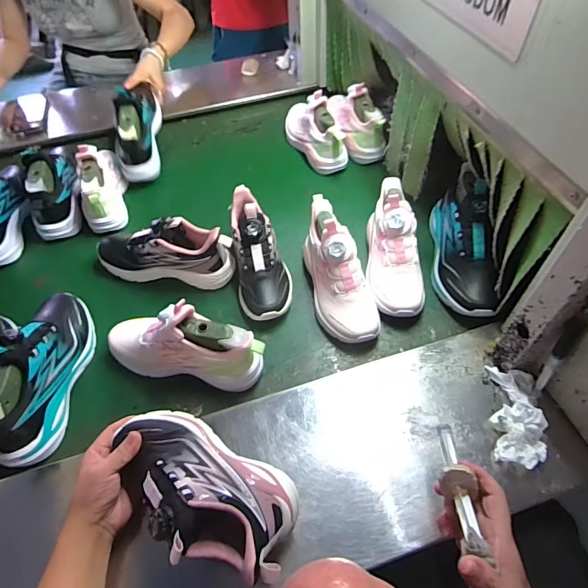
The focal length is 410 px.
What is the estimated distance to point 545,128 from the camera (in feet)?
1.49

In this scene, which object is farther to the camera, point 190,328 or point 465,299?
point 465,299

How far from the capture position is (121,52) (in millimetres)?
1243

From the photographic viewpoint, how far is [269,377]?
2.066 ft

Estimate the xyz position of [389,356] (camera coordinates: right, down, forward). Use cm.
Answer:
(14.4, 9.5, 62.4)

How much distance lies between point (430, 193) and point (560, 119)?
1.139 feet

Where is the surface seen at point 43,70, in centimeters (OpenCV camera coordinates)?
(-75.1, -67.2, 124.0)

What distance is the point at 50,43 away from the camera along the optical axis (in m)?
1.22

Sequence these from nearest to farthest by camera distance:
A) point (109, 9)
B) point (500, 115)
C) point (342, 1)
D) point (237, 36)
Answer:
point (500, 115)
point (342, 1)
point (109, 9)
point (237, 36)

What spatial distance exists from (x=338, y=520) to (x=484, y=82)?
22.17 inches

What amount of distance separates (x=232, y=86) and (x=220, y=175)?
566mm

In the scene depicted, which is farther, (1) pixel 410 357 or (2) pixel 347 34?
(2) pixel 347 34

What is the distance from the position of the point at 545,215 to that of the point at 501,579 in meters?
0.38

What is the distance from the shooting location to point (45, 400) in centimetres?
56.3

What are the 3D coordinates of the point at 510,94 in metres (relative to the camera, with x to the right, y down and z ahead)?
(0.253, -0.232, 0.482)

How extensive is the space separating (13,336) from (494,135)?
678 millimetres

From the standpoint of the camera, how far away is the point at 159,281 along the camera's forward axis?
751 mm

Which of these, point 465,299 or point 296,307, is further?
point 296,307

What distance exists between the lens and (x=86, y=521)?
43.6 cm

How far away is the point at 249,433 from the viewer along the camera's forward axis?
54.6 cm

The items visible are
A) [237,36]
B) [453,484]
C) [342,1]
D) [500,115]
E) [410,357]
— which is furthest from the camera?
[237,36]

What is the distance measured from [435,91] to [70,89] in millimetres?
1087

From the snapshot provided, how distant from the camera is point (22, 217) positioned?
0.81 metres
